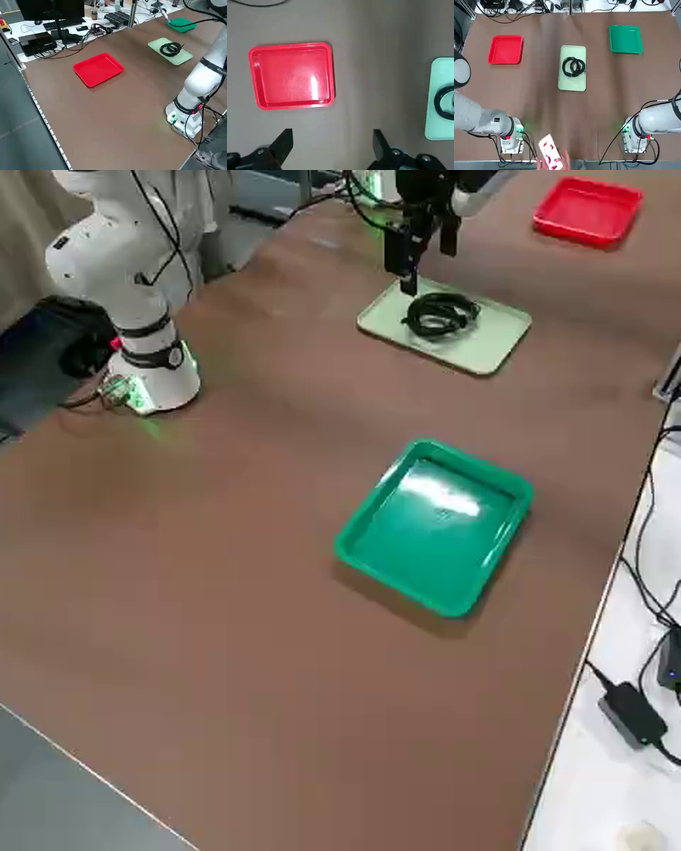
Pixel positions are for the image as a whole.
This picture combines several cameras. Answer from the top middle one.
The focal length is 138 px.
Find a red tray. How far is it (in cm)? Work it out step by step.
Pixel: (292, 75)
Edges: (252, 78), (334, 73)
Apparent size = √((334 − 252)² + (78 − 73)²) = 82 px
Real size ≈ 32.9 cm
Distance = focal length × real size ÷ apparent size = 138 × 32.9 ÷ 82 = 55.4 cm
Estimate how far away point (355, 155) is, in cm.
65.1
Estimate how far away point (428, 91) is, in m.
0.61
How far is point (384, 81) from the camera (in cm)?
59.7
